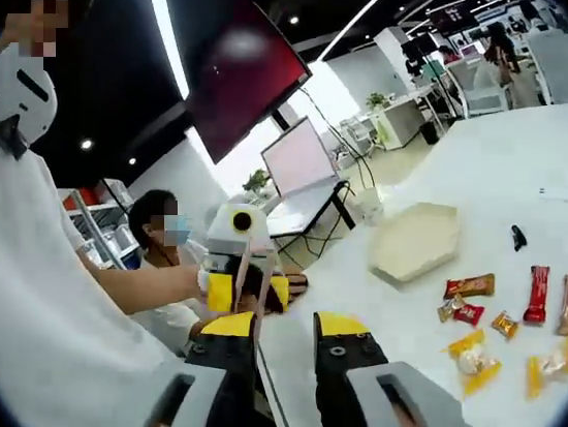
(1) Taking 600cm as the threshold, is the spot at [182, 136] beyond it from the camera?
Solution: no
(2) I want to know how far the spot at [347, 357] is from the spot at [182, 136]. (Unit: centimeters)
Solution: roughly 475cm
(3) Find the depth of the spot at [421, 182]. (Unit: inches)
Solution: roughly 22in
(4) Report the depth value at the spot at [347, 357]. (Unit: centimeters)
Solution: roughly 7cm
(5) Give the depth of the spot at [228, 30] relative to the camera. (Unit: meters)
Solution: roughly 0.53m
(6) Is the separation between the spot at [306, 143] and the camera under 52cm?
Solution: no
